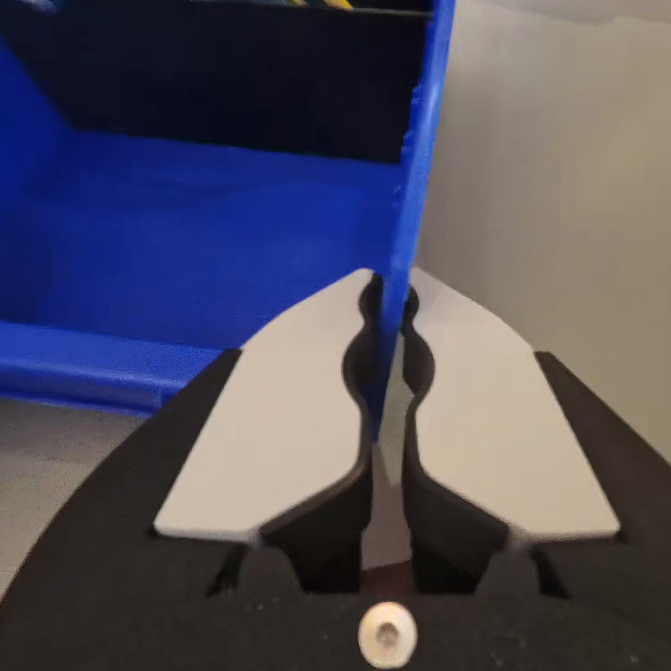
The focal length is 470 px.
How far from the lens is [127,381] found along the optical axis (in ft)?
0.466

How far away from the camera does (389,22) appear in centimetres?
17.0

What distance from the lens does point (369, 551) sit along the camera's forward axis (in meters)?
0.165

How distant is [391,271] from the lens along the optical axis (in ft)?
0.352

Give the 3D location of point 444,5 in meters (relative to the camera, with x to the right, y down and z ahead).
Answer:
(0.034, -0.100, 0.133)

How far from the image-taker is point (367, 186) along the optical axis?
0.233 meters

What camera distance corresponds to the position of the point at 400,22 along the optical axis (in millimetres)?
169

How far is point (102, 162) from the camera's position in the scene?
0.257 meters

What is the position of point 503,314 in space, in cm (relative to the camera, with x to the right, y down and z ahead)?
(7.6, -1.0, 19.9)

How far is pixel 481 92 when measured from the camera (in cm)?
26.5

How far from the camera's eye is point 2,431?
0.654 ft
